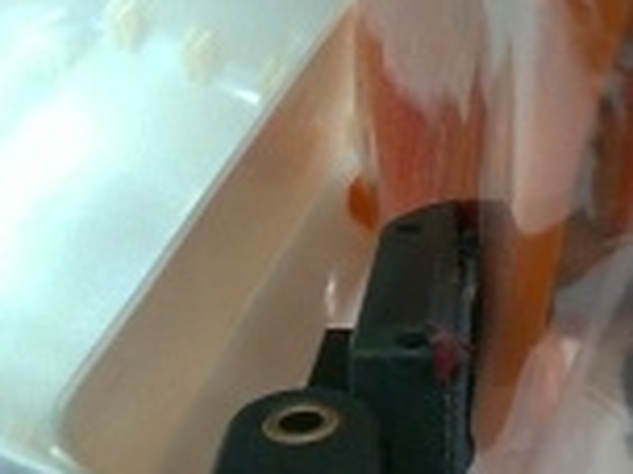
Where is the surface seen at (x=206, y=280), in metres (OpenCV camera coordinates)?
(-0.024, 0.010, 0.209)

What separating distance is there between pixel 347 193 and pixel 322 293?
0.031 meters

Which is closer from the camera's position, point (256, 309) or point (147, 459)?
point (147, 459)

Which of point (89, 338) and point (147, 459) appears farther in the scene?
point (89, 338)

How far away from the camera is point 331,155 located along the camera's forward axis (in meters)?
0.259

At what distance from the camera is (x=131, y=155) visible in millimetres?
274

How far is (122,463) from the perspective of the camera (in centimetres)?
21.0

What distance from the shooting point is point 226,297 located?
228 millimetres

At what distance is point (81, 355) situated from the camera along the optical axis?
0.244 metres

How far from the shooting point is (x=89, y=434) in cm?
18.3

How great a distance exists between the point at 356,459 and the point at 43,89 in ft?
0.779

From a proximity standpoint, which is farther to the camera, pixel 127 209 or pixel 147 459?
pixel 127 209

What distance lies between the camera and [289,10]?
255 mm

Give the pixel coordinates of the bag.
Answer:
(593, 85)

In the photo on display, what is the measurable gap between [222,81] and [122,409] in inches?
4.82

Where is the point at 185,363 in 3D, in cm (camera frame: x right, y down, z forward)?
(-2.9, 3.0, 21.9)

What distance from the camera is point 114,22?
0.288 m

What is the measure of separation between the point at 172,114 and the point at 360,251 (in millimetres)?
72
